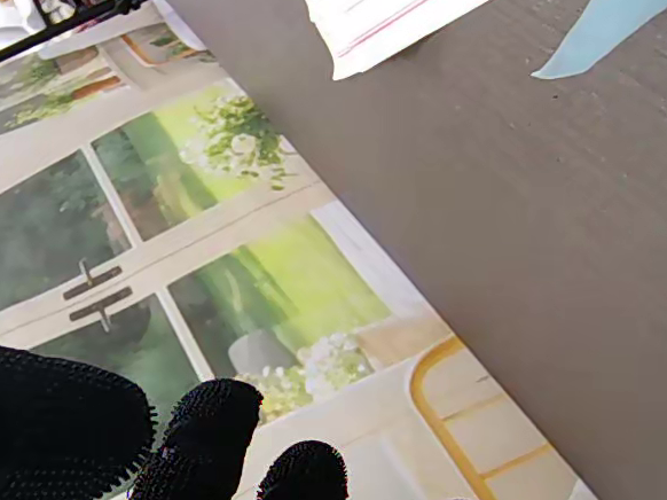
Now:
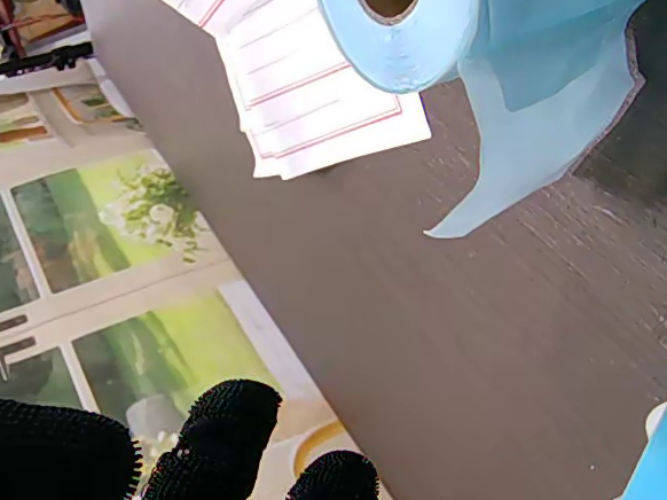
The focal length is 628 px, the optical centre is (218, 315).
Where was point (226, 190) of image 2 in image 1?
[307, 105]
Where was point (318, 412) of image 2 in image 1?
[430, 330]
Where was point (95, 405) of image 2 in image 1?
[195, 347]
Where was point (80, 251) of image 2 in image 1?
[166, 195]
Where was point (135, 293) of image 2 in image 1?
[226, 229]
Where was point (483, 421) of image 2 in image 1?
[627, 312]
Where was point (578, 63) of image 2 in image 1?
out of view
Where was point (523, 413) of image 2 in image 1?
out of view
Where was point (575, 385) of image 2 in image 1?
out of view
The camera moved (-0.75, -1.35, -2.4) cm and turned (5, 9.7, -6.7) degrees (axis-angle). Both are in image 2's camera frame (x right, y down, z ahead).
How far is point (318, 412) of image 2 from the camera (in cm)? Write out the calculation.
In image 1: (430, 330)
Lens distortion: small
Without the rotation = (430, 330) rotated by (-5, -9.7, 6.7) degrees = (312, 401)
Parallax in y = 401 − 412 = -11 px
Pixels from centre = 401 − 315 = 86 px
Depth = (focal length × move down − pixels from centre × move ahead) ÷ parallax = (628 × (-1.35) − 86 × (-2.4)) ÷ (-11) = (-847.8 − (-206.4)) ÷ (-11) = -641.4 ÷ (-11) = 58.3 cm
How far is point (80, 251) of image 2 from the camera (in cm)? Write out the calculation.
In image 1: (166, 195)
Lens distortion: small
Without the rotation = (166, 195) rotated by (-5, -9.7, 6.7) degrees = (70, 237)
Parallax in y = 237 − 251 = -14 px
Pixels from centre = 237 − 315 = -78 px
Depth = (focal length × move down − pixels from centre × move ahead) ÷ parallax = (628 × (-1.35) − (-78) × (-2.4)) ÷ (-14) = (-847.8 − 187.2) ÷ (-14) = -1035 ÷ (-14) = 73.9 cm
